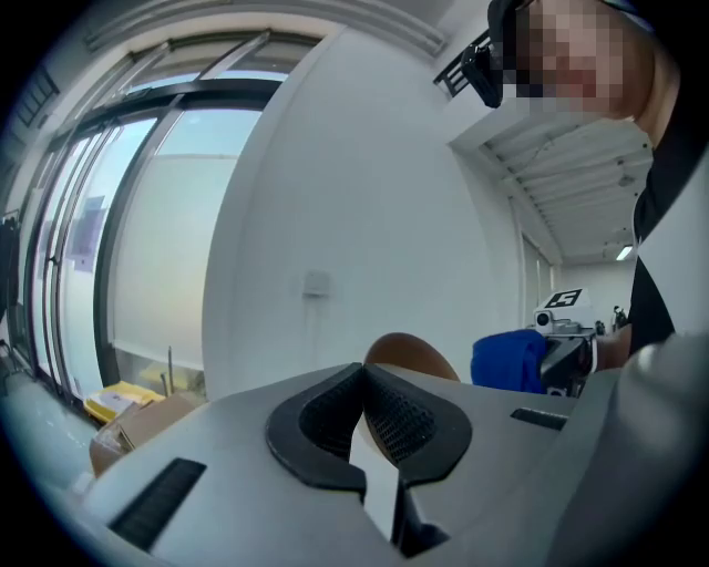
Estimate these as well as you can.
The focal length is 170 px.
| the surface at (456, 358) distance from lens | 84.0 centimetres |
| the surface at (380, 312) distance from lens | 67.6 centimetres |
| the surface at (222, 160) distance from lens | 72.2 centimetres |
